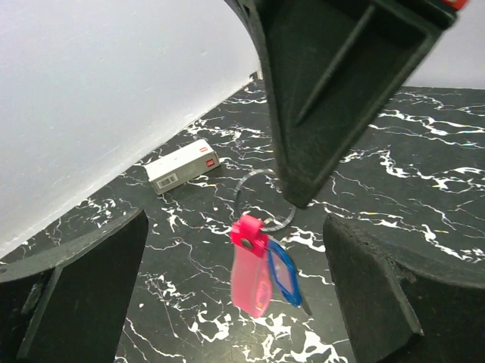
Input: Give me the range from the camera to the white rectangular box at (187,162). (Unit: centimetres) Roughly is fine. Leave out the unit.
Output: 48
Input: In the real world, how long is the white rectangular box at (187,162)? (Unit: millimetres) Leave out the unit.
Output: 110
